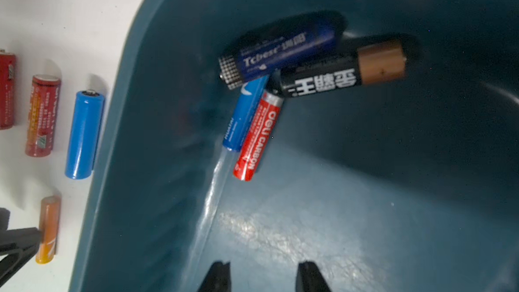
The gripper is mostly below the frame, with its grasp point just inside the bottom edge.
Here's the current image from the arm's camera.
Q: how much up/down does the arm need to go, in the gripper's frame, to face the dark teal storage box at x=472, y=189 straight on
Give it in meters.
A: I'd say 0.009 m up.
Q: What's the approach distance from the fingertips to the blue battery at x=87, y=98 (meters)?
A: Estimated 0.088 m.
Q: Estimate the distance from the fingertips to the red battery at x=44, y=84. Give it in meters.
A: I'd put it at 0.161 m.
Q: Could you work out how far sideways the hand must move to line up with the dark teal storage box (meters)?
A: From here, 0.087 m right.
